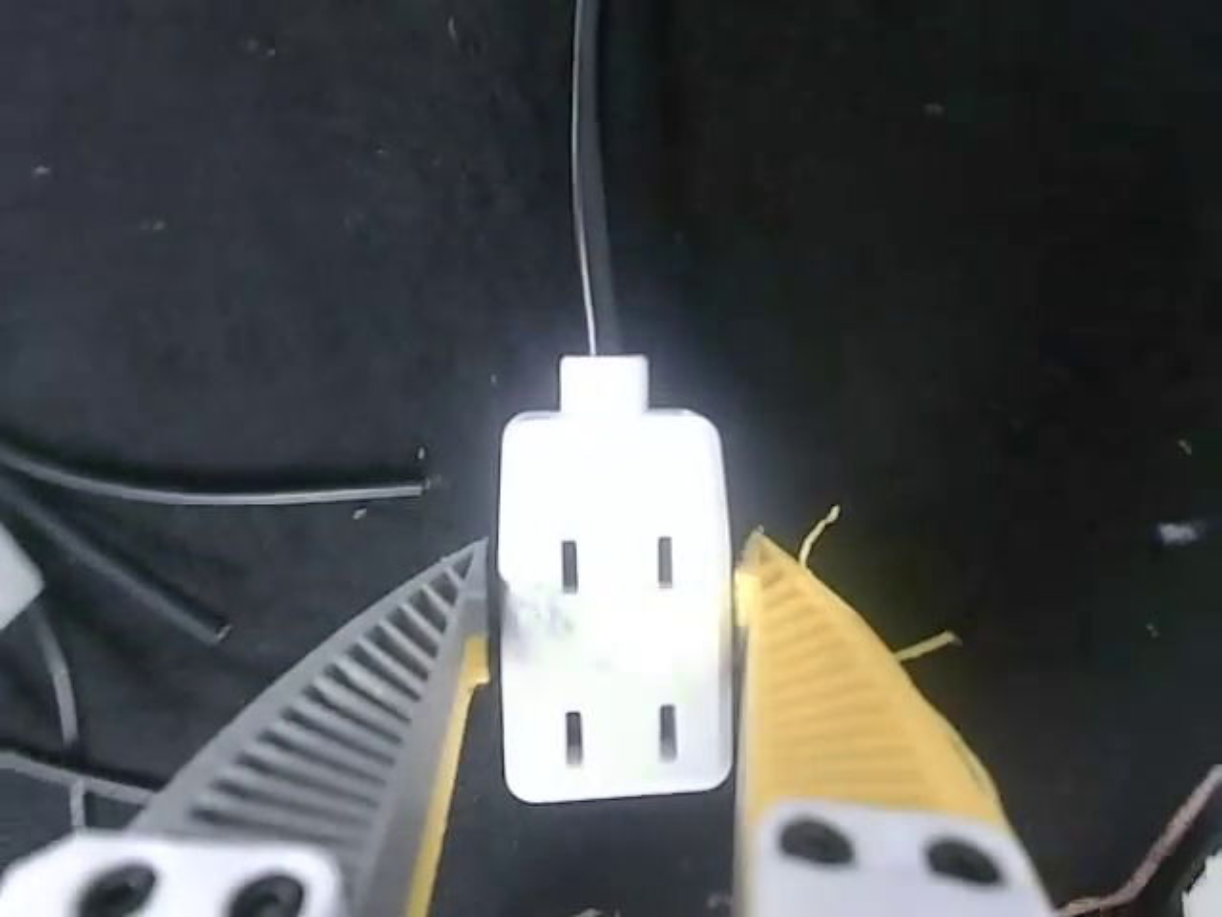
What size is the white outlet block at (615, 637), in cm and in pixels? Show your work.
Real size ≈ 6.0 cm
Endpoints: (615, 358), (615, 795)
Size in the image = 795 - 358 = 437 px
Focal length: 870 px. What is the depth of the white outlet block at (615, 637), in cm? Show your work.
Depth = focal length · real size / size in the image = 870 · 6.0 / 437 = 11.9 cm
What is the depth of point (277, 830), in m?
0.08
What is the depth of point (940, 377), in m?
0.16
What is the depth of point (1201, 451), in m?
0.16
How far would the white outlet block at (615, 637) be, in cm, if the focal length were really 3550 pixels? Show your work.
Depth = focal length · real size / size in the image = 3550 · 6.0 / 437 = 48.7 cm
